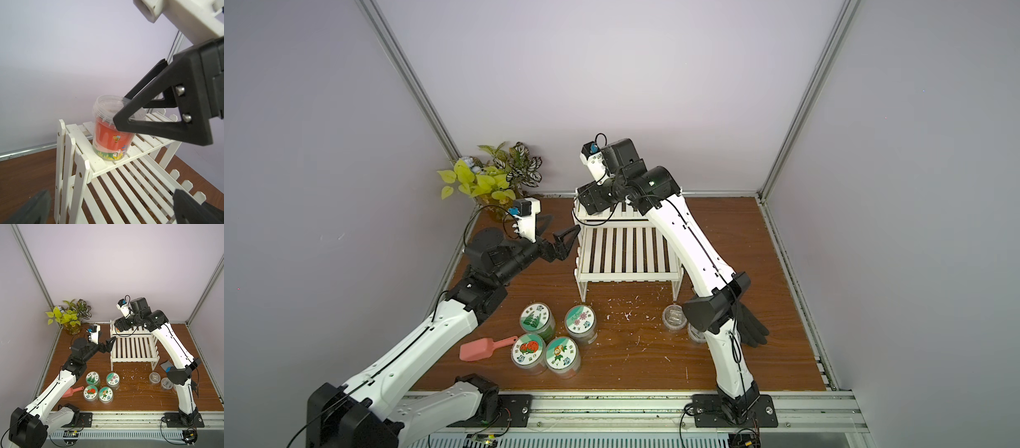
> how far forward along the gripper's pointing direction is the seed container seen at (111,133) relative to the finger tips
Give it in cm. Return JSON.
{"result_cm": 6.5}
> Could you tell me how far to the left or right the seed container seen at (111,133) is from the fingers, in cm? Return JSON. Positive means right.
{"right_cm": 0.4}
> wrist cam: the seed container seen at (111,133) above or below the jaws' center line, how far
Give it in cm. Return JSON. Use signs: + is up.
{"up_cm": 0.8}
